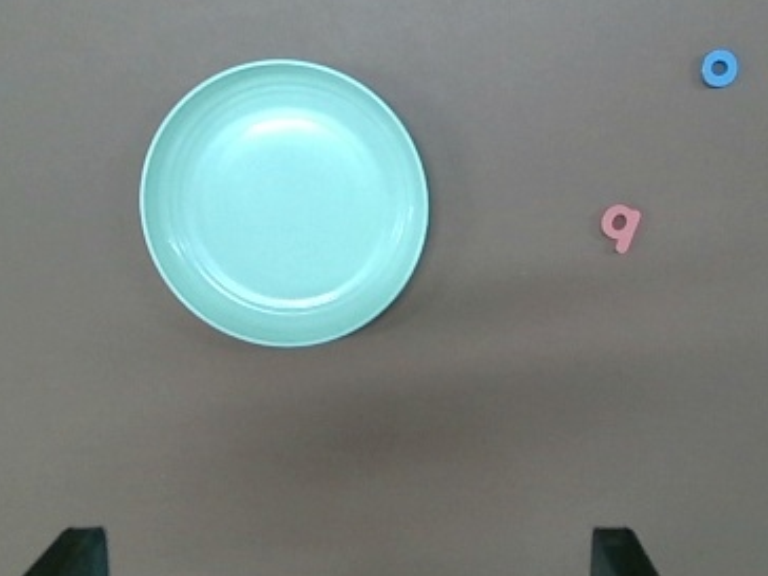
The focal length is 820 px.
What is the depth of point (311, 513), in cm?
62.0
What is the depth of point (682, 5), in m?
0.56
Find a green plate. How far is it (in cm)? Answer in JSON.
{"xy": [281, 203], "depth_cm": 58.0}
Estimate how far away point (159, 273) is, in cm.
59.3
